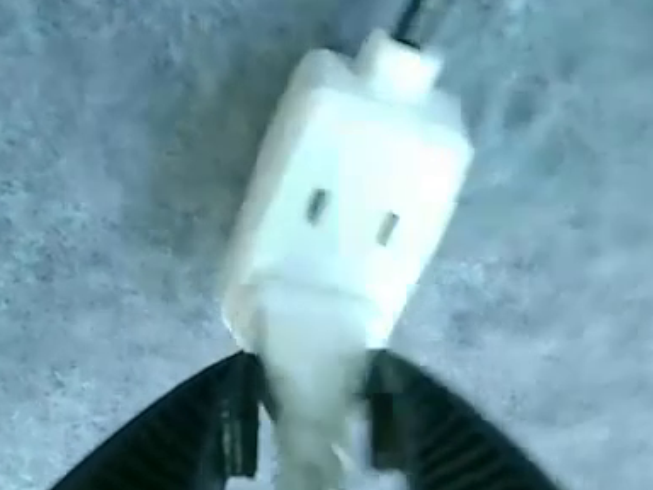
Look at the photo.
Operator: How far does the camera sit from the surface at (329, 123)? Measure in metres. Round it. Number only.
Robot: 0.11
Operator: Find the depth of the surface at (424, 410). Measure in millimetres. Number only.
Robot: 110
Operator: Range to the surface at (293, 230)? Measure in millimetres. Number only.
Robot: 115
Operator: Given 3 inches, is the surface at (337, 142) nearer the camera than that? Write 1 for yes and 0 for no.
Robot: 0
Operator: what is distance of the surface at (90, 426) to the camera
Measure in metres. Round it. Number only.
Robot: 0.16
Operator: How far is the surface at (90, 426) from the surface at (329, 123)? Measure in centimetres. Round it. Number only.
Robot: 9
